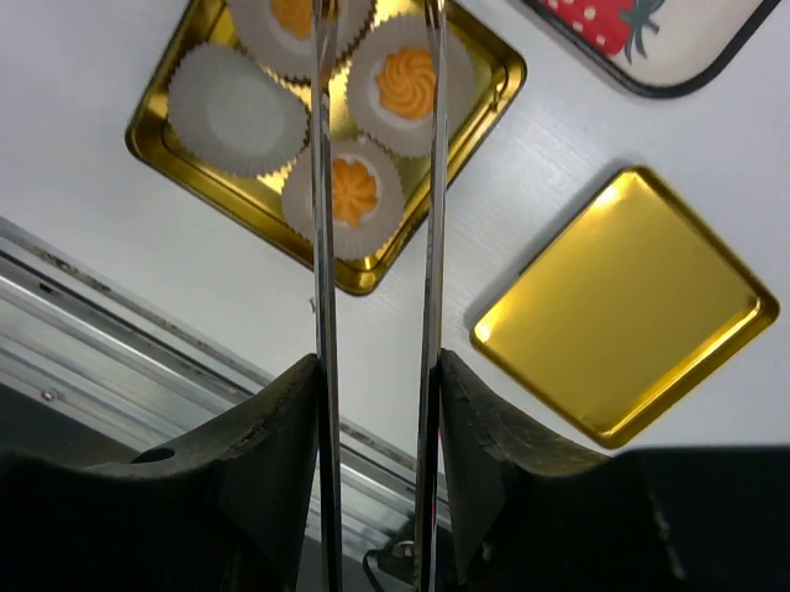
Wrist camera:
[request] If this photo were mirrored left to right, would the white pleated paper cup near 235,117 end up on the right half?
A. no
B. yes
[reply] B.
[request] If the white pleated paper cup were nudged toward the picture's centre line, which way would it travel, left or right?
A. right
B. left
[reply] A.
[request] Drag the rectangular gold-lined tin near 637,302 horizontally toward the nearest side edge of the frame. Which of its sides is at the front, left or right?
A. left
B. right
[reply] B.
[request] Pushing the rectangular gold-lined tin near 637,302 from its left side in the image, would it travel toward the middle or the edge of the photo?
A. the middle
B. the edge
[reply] B.
